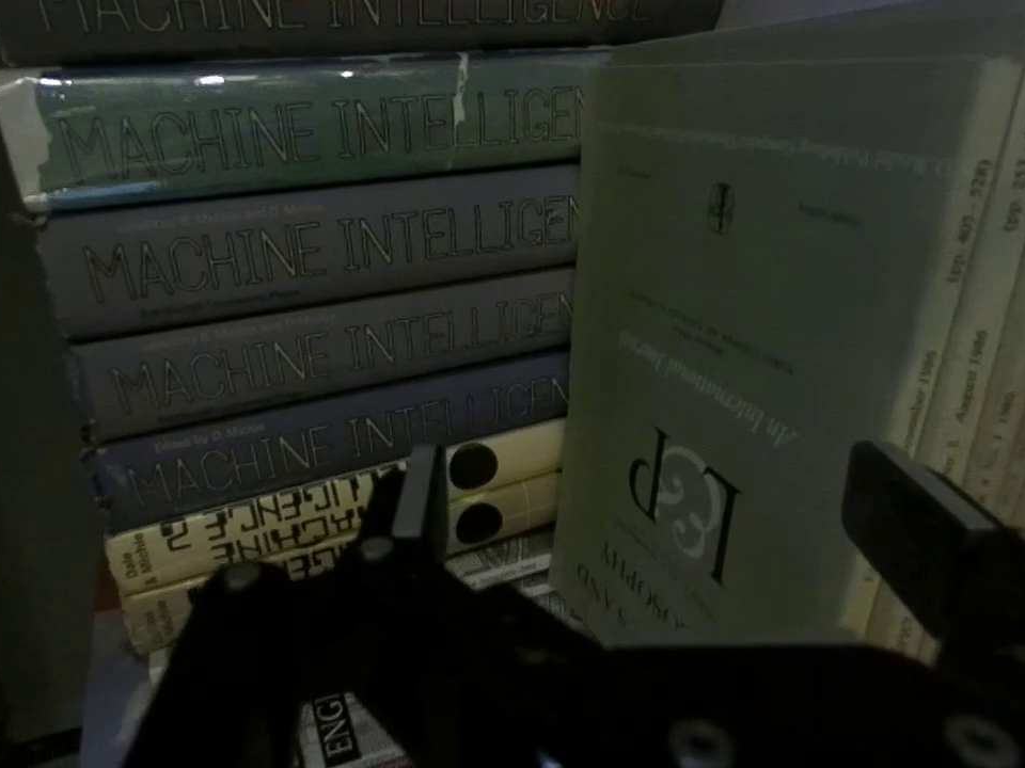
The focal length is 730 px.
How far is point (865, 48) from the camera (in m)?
0.168
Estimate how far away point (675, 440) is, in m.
0.255
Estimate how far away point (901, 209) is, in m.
0.162
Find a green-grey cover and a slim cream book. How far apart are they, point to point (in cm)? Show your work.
Green-grey cover: at (132, 134), depth ≈ 23.1 cm
Slim cream book: at (251, 529), depth ≈ 30.4 cm
Difference across the image ≈ 14.0 cm
Depth difference = 30.4 - 23.1 = 7.3 cm
Straight-line distance = √(difference across the image² + depth difference²) = √(14.0² + 7.3²) = 15.8 cm
